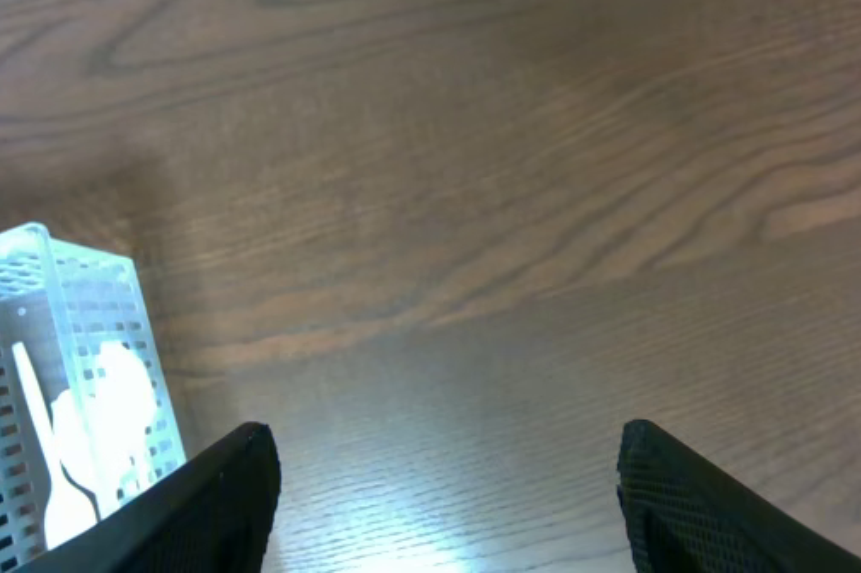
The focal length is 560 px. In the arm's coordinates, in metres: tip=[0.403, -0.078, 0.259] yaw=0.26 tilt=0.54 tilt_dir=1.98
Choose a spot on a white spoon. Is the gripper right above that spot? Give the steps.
White spoon: pixel (70, 512)
Where the gripper would land: (477, 361)
Gap right in the image ≈ -0.275 m
Gap up in the image ≈ -0.104 m
Image right, in the arm's axes = (cos(yaw), sin(yaw)) = (cos(0.26), sin(0.26)) = (0.966, 0.257)
Image up, in the arm's axes = (-sin(yaw), cos(yaw)) = (-0.257, 0.966)
Move = gap right × image right + gap up × image up = -0.275 × (0.966, 0.257) + (-0.104) × (-0.257, 0.966) = (-0.239, -0.171) m
Target = tip + move = (0.403, -0.078) + (-0.239, -0.171) = (0.164, -0.249) m
Length of the move = √((-0.239)² + (-0.171)²) = 0.294 m
Lined up (within 0.02 m)? 0.294 ≥ 0.02, so no
